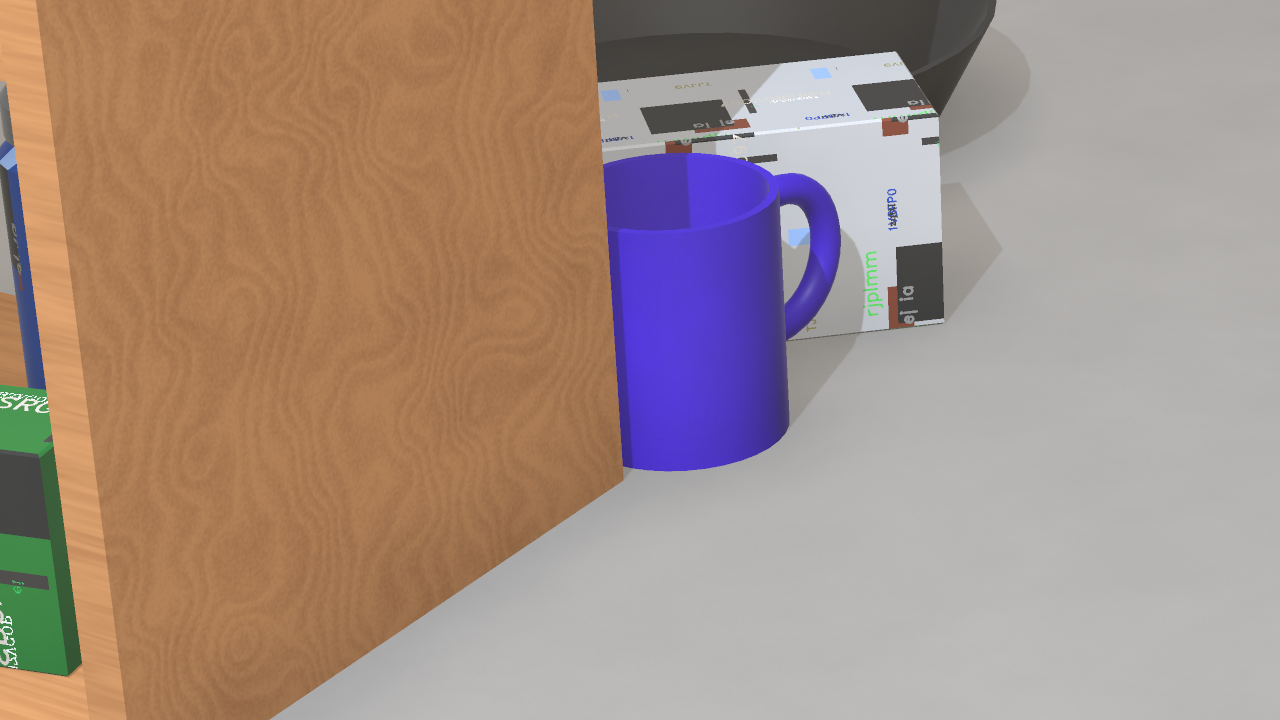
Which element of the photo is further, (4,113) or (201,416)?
(4,113)

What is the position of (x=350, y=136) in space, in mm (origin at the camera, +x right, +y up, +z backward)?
(-77, 60, -1030)

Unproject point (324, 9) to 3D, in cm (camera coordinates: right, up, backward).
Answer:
(-8.3, 9.2, -101.0)

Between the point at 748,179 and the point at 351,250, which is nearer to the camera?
the point at 351,250

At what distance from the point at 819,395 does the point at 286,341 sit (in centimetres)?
25.0

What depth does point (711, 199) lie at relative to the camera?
1.21 m

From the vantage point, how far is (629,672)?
1061mm

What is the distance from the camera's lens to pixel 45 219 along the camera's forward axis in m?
0.94

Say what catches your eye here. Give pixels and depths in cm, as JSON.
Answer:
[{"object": "mug", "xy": [707, 303], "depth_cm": 115.7}]

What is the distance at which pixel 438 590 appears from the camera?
1103 millimetres

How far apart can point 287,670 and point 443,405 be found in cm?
9.1

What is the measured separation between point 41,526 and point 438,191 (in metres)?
0.14

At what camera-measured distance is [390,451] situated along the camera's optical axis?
3.515 feet

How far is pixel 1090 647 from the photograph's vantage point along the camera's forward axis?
3.475ft

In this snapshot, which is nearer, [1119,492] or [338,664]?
[338,664]

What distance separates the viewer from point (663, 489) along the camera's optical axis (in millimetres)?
1166

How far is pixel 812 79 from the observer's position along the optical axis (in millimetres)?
1275
